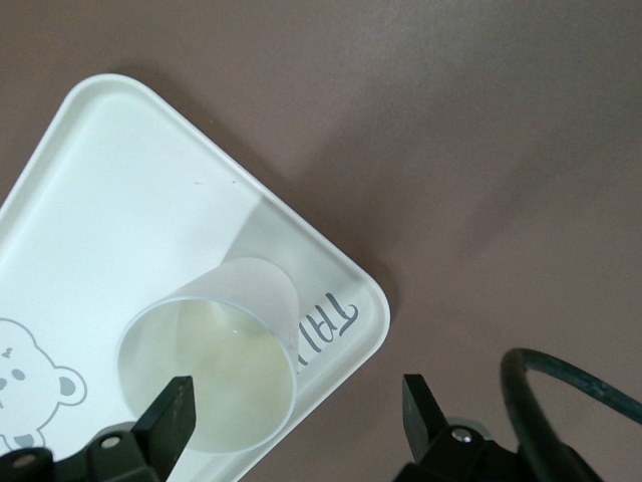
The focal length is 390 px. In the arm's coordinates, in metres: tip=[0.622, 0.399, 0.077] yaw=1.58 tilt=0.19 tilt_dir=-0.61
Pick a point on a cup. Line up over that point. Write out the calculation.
Cup: at (212, 377)
Where the gripper would land: (297, 384)
Offset right in the picture ≈ -0.050 m
Offset up in the picture ≈ -0.020 m
Picture right, in the arm's axes = (cos(yaw), sin(yaw)) = (cos(1.58), sin(1.58)) = (-0.009, 1.000)
Picture up, in the arm's axes = (-sin(yaw), cos(yaw)) = (-1.000, -0.009)
Move = offset right · picture right + offset up · picture up = -0.050 · (-0.009, 1.000) + (-0.020) · (-1.000, -0.009) = (0.020, -0.050) m
New position = tip + move = (0.622, 0.399) + (0.020, -0.050) = (0.642, 0.349) m
Length of the move = √(0.020² + (-0.050)²) = 0.054 m
Lined up before the move (within 0.02 m)? 0.054 ≥ 0.02, so no
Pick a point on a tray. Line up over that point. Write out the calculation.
Tray: at (121, 192)
Where the gripper would land: (297, 384)
Offset right in the picture ≈ -0.113 m
Offset up in the picture ≈ 0.071 m
Picture right, in the arm's axes = (cos(yaw), sin(yaw)) = (cos(1.58), sin(1.58)) = (-0.009, 1.000)
Picture up, in the arm's axes = (-sin(yaw), cos(yaw)) = (-1.000, -0.009)
Move = offset right · picture right + offset up · picture up = -0.113 · (-0.009, 1.000) + 0.071 · (-1.000, -0.009) = (-0.070, -0.114) m
New position = tip + move = (0.622, 0.399) + (-0.070, -0.114) = (0.552, 0.285) m
Length of the move = √((-0.070)² + (-0.114)²) = 0.134 m
Lined up before the move (within 0.02 m)? 0.134 ≥ 0.02, so no
